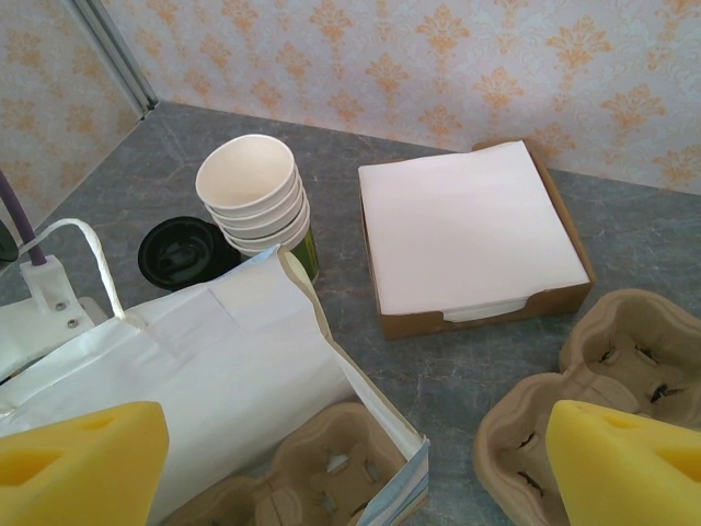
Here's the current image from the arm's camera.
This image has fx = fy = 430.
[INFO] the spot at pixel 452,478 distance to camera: 36.9 centimeters
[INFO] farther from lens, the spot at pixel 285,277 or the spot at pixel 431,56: the spot at pixel 431,56
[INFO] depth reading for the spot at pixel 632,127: 47.1 centimeters
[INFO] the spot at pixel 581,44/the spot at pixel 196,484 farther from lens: the spot at pixel 581,44
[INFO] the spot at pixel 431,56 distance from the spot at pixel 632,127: 24.1 centimeters
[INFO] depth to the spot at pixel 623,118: 46.9 centimeters
